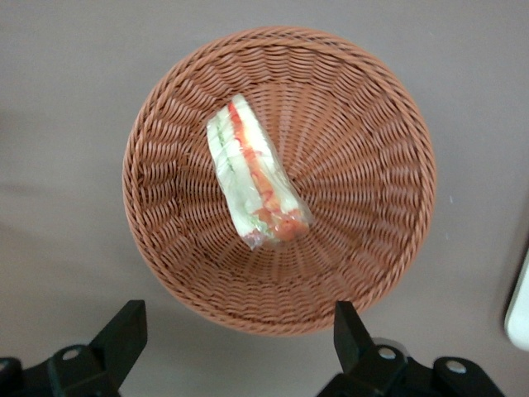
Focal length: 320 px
* **the basket at (364, 123) side relative to gripper (left/right):** Right.
* **sandwich position in the image:** (252, 177)
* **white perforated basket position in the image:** White perforated basket not found.
